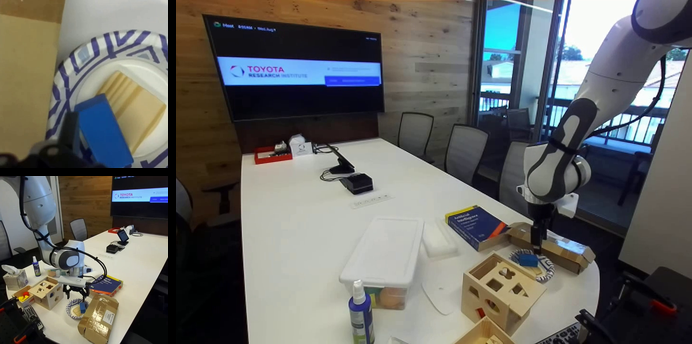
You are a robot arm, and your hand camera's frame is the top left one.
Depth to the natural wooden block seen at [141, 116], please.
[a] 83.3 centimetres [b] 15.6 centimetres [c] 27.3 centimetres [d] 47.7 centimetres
c

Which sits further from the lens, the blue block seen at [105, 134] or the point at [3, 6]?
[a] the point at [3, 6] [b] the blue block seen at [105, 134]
b

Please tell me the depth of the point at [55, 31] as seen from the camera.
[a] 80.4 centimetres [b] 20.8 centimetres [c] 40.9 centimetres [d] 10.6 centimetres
b

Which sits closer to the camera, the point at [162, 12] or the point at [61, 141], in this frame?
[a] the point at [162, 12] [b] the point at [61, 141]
b

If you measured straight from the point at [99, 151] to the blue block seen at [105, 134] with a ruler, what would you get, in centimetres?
1.6 centimetres

